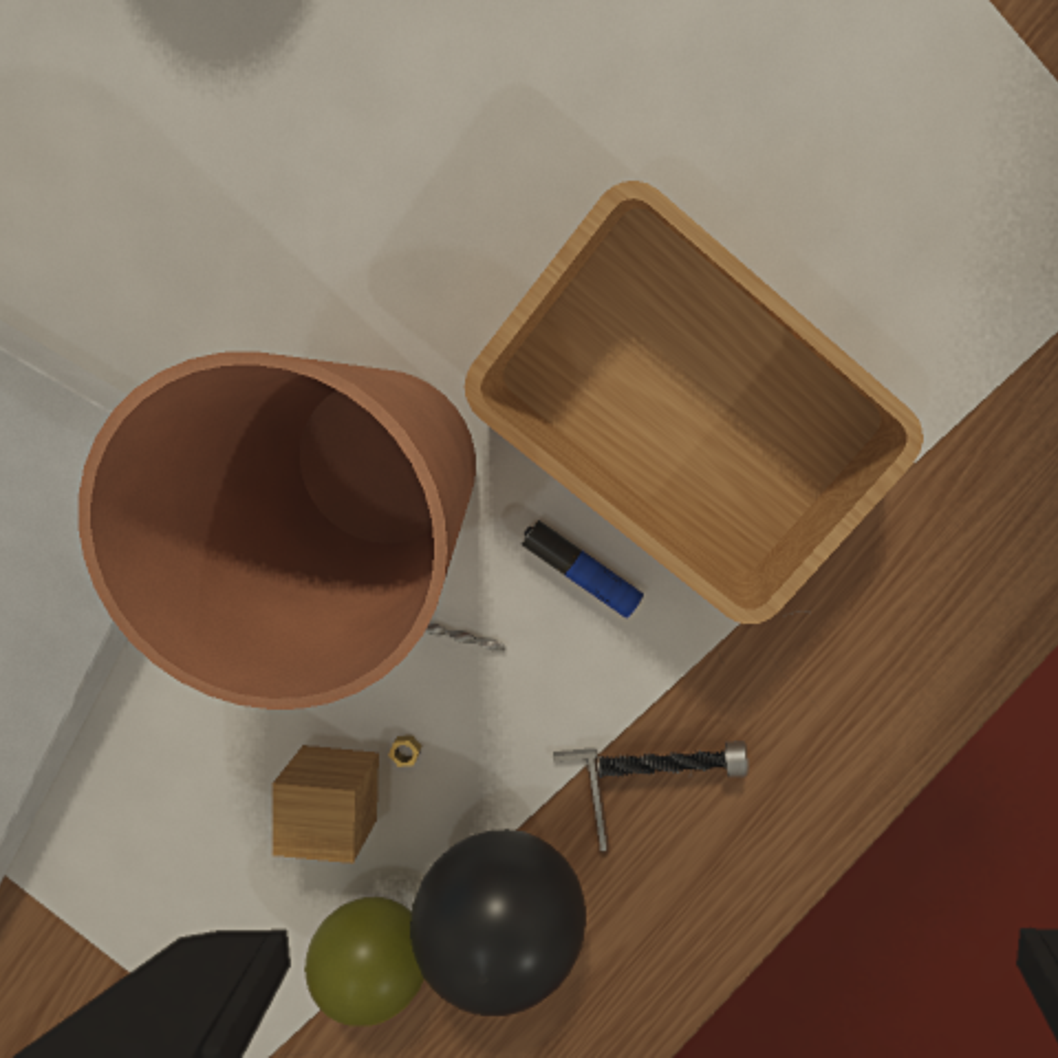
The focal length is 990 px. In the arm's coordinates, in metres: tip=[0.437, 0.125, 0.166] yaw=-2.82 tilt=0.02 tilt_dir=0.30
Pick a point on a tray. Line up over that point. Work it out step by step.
Tray: at (691, 404)
Where the gripper would land: (670, 461)
Gap right in the picture ≈ 0.006 m
Gap up in the picture ≈ 0.019 m
Picture right, in the arm's axes = (cos(yaw), sin(yaw)) = (cos(-2.82), sin(-2.82)) = (-0.949, -0.316)
Picture up, in the arm's axes = (-sin(yaw), cos(yaw)) = (0.316, -0.949)
Move = gap right × picture right + gap up × picture up = 0.006 × (-0.949, -0.316) + 0.019 × (0.316, -0.949) = (0.000, -0.020) m
Goal = tip + move = (0.437, 0.125) + (0.000, -0.020) = (0.437, 0.105) m
Length of the move = √(0.000² + (-0.020)²) = 0.02000 m
Lined up already (within 0.02 m)? 0.02000 ≥ 0.02, so no
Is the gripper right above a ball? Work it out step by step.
Ball: at (499, 922)
Where the gripper would land: (670, 461)
Gap right in the picture ≈ -0.053 m
Gap up in the picture ≈ -0.138 m
Picture right, in the arm's axes = (cos(yaw), sin(yaw)) = (cos(-2.82), sin(-2.82)) = (-0.949, -0.316)
Picture up, in the arm's axes = (-sin(yaw), cos(yaw)) = (0.316, -0.949)
Move = gap right × picture right + gap up × picture up = -0.053 × (-0.949, -0.316) + (-0.138) × (0.316, -0.949) = (0.007, 0.148) m
Goal = tip + move = (0.437, 0.125) + (0.007, 0.148) = (0.444, 0.273) m
Length of the move = √(0.007² + 0.148²) = 0.148 m
Lined up (within 0.02 m)? 0.148 ≥ 0.02, so no
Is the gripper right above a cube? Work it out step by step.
Cube: at (325, 803)
Where the gripper would land: (670, 461)
Gap right in the picture ≈ -0.116 m
Gap up in the picture ≈ -0.112 m
Picture right, in the arm's axes = (cos(yaw), sin(yaw)) = (cos(-2.82), sin(-2.82)) = (-0.949, -0.316)
Picture up, in the arm's axes = (-sin(yaw), cos(yaw)) = (0.316, -0.949)
Move = gap right × picture right + gap up × picture up = -0.116 × (-0.949, -0.316) + (-0.112) × (0.316, -0.949) = (0.075, 0.143) m
Goal = tip + move = (0.437, 0.125) + (0.075, 0.143) = (0.512, 0.268) m
Length of the move = √(0.075² + 0.143²) = 0.161 m
Lined up (within 0.02 m)? 0.161 ≥ 0.02, so no
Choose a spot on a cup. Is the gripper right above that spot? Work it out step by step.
Cup: at (276, 523)
Where the gripper would land: (670, 461)
Gap right in the picture ≈ -0.123 m
Gap up in the picture ≈ -0.015 m
Picture right, in the arm's axes = (cos(yaw), sin(yaw)) = (cos(-2.82), sin(-2.82)) = (-0.949, -0.316)
Picture up, in the arm's axes = (-sin(yaw), cos(yaw)) = (0.316, -0.949)
Move = gap right × picture right + gap up × picture up = -0.123 × (-0.949, -0.316) + (-0.015) × (0.316, -0.949) = (0.112, 0.053) m
Goal = tip + move = (0.437, 0.125) + (0.112, 0.053) = (0.549, 0.178) m
Length of the move = √(0.112² + 0.053²) = 0.124 m
Lined up (within 0.02 m)? 0.124 ≥ 0.02, so no
